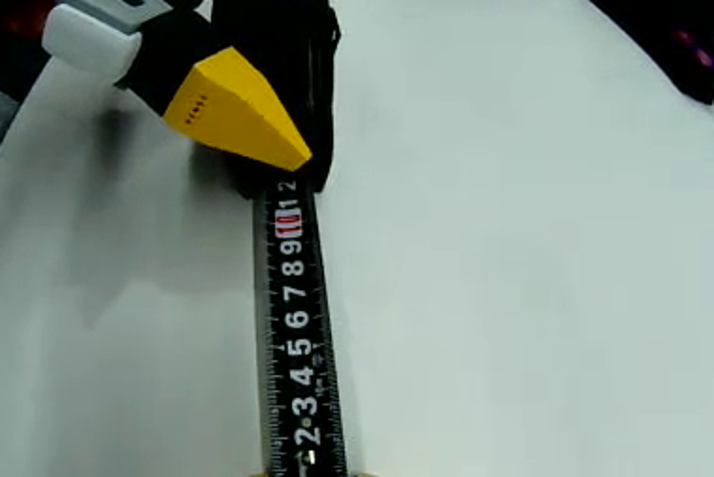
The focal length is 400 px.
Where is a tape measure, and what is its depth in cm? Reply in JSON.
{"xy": [306, 453], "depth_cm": 11.0}
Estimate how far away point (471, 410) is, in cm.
13.3
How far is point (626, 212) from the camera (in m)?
0.17
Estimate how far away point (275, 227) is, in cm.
14.2
